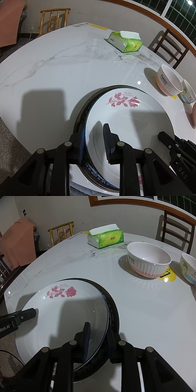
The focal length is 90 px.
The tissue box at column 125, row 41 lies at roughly 29.2 cm from the camera.
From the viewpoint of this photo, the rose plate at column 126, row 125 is 15.4 cm away.
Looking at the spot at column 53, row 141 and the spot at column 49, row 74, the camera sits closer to the spot at column 53, row 141.
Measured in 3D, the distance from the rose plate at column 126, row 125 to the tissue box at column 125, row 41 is 29.9 cm.
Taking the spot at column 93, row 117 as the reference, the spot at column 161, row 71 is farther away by 10.4 cm.
